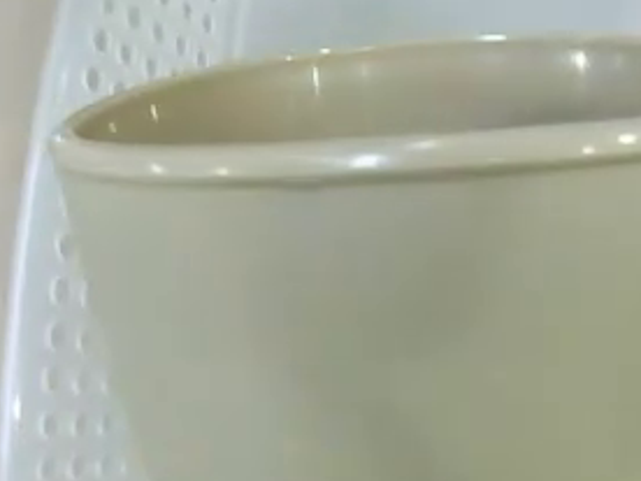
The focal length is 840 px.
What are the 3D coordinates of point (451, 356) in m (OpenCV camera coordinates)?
(0.010, 0.009, 0.062)

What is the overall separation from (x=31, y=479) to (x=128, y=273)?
0.526 feet

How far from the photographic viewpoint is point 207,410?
7.2 centimetres

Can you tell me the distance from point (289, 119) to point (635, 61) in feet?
0.17

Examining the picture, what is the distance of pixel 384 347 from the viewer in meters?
0.06

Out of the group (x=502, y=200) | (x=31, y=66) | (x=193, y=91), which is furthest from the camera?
(x=31, y=66)

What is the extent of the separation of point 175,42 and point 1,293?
142 mm

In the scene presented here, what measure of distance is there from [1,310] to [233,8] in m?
0.15

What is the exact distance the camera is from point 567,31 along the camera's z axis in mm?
274

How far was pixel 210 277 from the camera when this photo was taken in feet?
0.21

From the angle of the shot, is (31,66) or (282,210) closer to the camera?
(282,210)

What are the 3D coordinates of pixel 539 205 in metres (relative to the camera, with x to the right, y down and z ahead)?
(0.015, -0.003, 0.057)

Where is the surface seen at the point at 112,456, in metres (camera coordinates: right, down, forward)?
(-0.063, 0.061, 0.238)

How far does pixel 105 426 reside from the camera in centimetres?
23.5

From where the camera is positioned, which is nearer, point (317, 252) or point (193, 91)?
point (317, 252)

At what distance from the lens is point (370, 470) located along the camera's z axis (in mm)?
68

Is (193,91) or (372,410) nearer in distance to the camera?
(372,410)

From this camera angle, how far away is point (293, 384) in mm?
66

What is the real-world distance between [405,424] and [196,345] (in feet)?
0.06

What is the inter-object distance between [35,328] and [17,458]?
0.110ft

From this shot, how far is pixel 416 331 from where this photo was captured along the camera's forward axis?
0.06 metres

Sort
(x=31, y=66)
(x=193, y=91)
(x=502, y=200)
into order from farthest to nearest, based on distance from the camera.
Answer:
(x=31, y=66) > (x=193, y=91) > (x=502, y=200)

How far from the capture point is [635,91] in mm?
115
